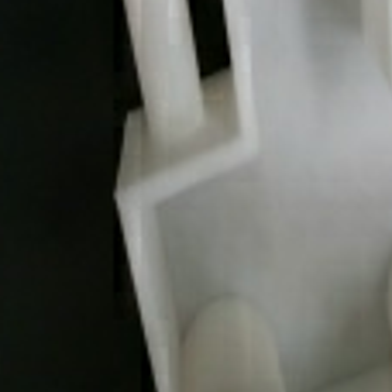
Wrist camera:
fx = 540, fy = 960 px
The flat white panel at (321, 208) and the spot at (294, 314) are 0.022 m apart.
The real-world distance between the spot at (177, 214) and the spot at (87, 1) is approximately 0.041 m.
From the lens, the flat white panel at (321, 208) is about 0.158 m away.
